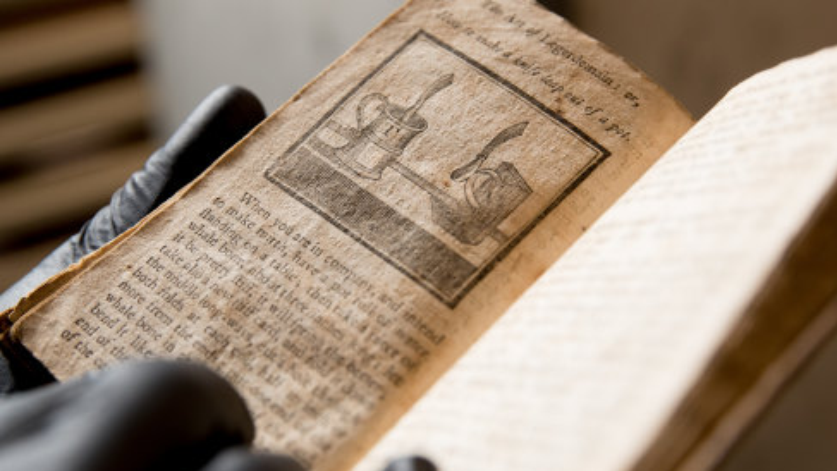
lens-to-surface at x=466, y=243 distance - 0.32 m
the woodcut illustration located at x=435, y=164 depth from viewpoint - 0.33 m
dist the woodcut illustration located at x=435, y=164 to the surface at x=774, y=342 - 0.10 m
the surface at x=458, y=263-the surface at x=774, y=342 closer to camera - the surface at x=774, y=342
